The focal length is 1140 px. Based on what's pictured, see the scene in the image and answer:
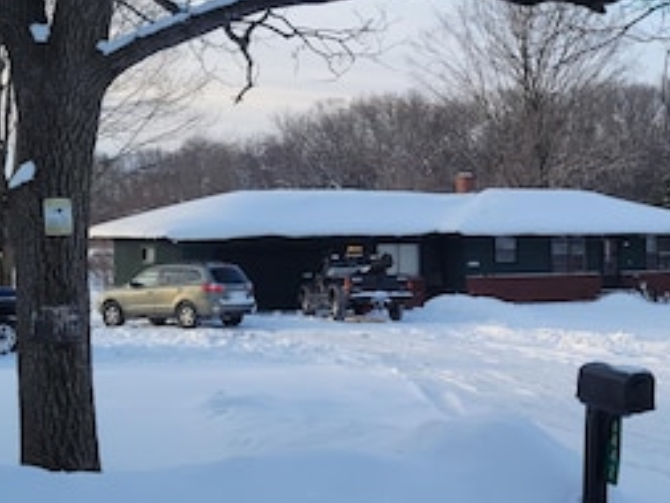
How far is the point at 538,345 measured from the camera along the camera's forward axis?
22.2 metres

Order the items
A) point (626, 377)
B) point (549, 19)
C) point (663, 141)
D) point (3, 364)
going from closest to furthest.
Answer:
1. point (626, 377)
2. point (3, 364)
3. point (549, 19)
4. point (663, 141)

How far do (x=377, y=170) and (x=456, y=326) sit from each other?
4627 cm

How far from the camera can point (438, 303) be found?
1282 inches

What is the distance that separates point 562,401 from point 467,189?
31.6m

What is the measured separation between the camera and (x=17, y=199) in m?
7.02

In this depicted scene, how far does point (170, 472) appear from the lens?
6566 millimetres

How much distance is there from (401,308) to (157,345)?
31.7 ft

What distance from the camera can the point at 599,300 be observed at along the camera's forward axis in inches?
1410

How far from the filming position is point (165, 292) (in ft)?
94.3

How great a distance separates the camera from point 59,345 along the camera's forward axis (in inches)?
271

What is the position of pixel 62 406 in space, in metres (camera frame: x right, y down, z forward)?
(-1.60, 0.91, 6.88)

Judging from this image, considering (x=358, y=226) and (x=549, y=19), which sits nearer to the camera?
(x=358, y=226)

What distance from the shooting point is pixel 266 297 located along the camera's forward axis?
35133mm

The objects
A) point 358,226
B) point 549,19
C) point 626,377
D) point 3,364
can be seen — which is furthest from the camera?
point 549,19

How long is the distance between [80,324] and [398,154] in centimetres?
6475

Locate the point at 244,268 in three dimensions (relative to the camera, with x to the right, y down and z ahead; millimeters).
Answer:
(-2687, 522, 34808)

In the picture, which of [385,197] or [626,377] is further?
[385,197]

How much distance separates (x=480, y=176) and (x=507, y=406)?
45.7 meters

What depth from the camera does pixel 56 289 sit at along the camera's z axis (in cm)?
691

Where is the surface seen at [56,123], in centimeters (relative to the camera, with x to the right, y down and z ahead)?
(-165, -77, 696)

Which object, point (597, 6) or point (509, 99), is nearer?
point (597, 6)

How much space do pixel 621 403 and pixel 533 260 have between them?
3118 centimetres
